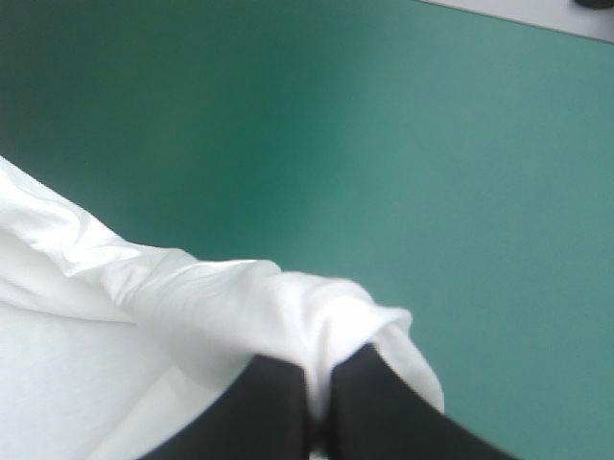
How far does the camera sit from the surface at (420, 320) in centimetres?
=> 34.6
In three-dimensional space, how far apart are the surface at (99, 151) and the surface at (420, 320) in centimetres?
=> 30.8
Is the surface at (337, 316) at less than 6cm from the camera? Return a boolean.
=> false
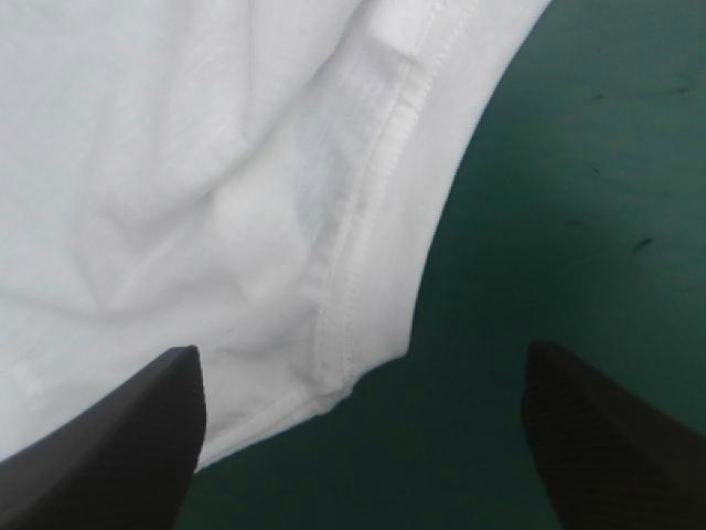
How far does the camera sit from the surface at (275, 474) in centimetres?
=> 19.6
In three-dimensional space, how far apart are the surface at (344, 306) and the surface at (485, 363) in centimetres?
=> 4.7
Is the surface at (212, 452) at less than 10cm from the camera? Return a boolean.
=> false
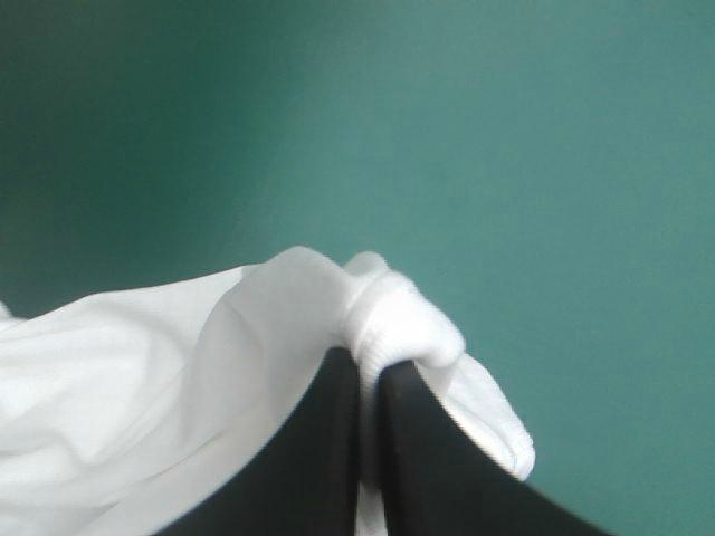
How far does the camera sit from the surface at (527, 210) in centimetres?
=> 30.1
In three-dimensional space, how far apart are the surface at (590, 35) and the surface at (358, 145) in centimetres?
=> 15.3
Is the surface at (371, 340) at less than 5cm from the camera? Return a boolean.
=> false
